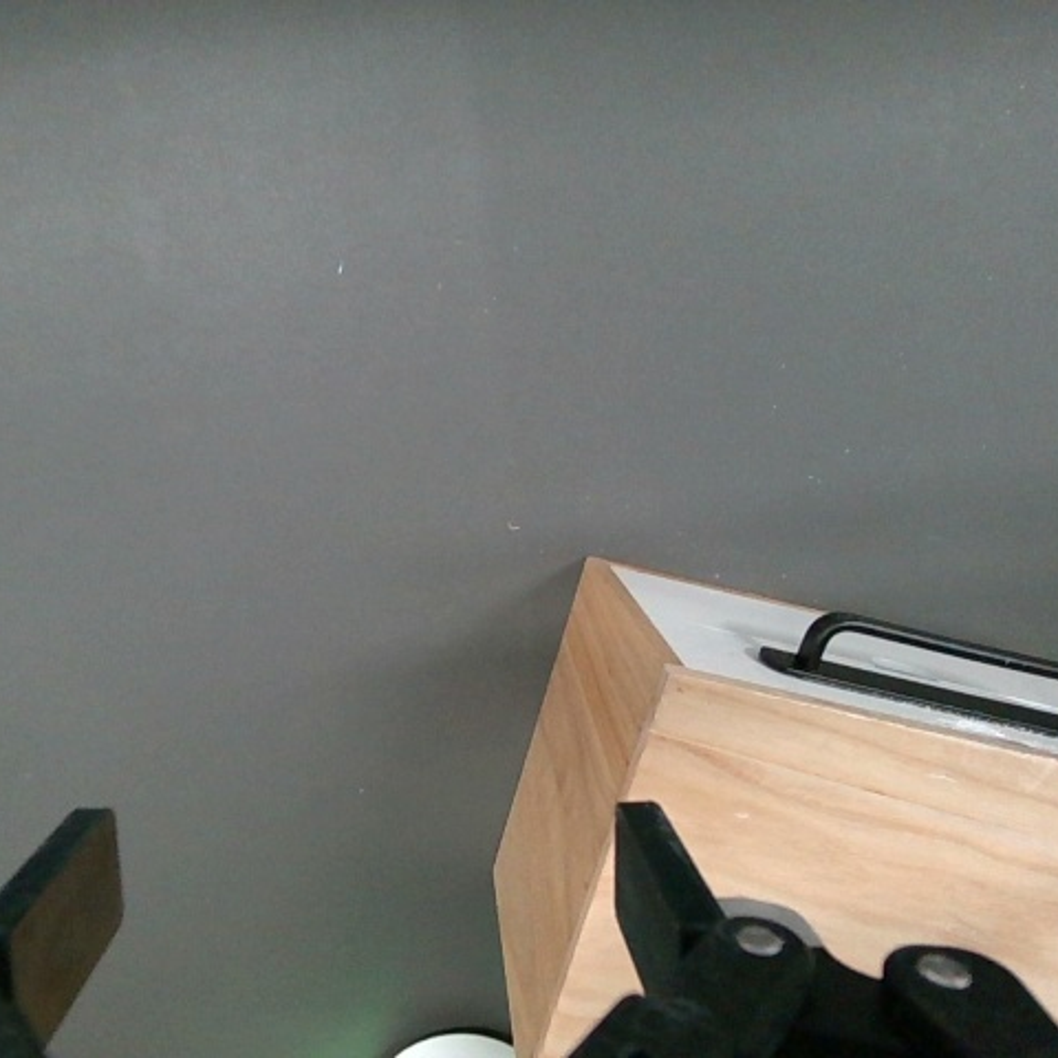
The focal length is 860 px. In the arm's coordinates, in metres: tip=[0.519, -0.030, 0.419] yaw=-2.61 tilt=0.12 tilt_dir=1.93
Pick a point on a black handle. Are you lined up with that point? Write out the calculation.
Black handle: at (1050, 671)
Spot straight below the gripper: (421, 500)
Error right in the image ≈ 0.328 m
Error up in the image ≈ -0.068 m
Image right, in the arm's axes = (cos(yaw), sin(yaw)) = (cos(-2.61), sin(-2.61)) = (-0.862, -0.507)
Image up, in the arm's axes = (-sin(yaw), cos(yaw)) = (0.507, -0.862)
Move = error right * image right + error up * image up = 0.328 * (-0.862, -0.507) + (-0.068) * (0.507, -0.862) = (-0.317, -0.108) m
Goal = tip + move = (0.519, -0.030) + (-0.317, -0.108) = (0.202, -0.138) m
Distance to move = sqrt((-0.317)^2 + (-0.108)^2) = 0.335 m
Lined up (within 0.02 m)? 0.335 >= 0.02, so no
